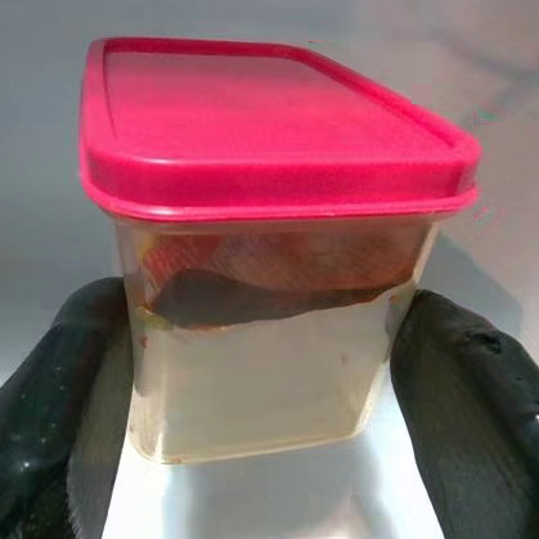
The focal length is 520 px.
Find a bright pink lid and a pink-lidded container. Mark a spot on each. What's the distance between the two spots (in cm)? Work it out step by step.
Bright pink lid: pixel (202, 130), depth ≈ 7.8 cm
Pink-lidded container: pixel (275, 191), depth ≈ 6.9 cm
Difference across the image ≈ 1.4 cm
Depth difference = 7.8 - 6.9 = 0.9 cm
Straight-line distance = √(difference across the image² + depth difference²) = √(1.4² + 0.9²) = 1.7 cm
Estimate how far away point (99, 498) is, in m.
0.074
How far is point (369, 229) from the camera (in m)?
0.076
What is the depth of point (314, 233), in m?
0.075
